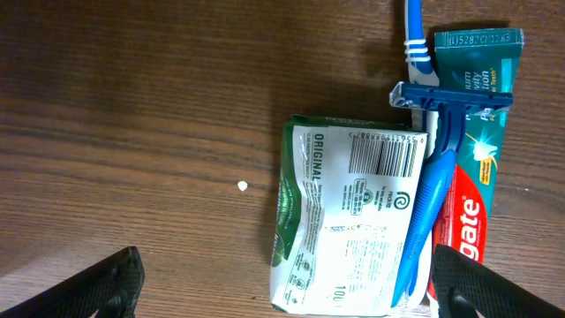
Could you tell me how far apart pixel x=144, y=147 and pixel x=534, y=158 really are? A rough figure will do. About 19 cm.
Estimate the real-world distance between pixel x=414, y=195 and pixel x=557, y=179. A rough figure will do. Straight line: 9 cm.
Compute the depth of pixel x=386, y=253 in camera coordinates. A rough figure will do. I'd say 12 cm.
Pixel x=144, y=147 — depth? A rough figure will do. Around 14 cm.
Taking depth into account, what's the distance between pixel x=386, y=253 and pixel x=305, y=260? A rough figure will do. 3 cm
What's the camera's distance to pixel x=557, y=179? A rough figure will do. It's 14 cm away.
